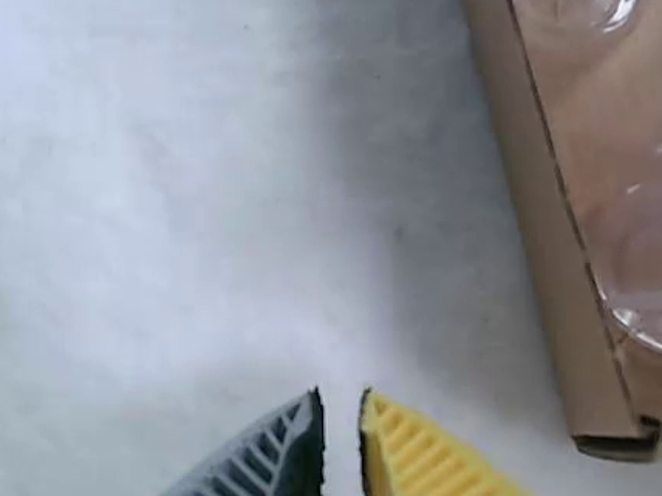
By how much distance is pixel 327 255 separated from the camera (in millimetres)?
168

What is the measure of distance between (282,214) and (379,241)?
25 mm

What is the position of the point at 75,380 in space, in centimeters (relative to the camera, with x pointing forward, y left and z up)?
(16.6, 6.0, -3.1)

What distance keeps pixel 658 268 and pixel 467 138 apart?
0.05 metres

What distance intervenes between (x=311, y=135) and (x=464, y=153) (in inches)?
1.51

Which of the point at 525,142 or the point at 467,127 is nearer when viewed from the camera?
the point at 525,142

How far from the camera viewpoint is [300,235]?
170mm

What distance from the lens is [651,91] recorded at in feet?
0.55

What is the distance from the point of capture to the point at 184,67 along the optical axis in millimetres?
185

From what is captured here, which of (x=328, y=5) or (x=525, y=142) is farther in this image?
(x=328, y=5)

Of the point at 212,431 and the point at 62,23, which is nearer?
the point at 212,431

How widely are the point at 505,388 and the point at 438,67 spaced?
0.08 m

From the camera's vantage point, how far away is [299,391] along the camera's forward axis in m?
0.16

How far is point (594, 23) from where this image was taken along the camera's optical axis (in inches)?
6.80

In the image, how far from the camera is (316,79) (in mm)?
180

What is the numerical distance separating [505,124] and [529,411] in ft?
0.22

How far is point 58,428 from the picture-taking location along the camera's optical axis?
0.537 feet

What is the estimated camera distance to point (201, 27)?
18.8 centimetres

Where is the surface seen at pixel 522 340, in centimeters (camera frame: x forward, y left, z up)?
(15.9, -4.4, -2.2)

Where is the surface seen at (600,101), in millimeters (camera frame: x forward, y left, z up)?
(169, -66, 36)
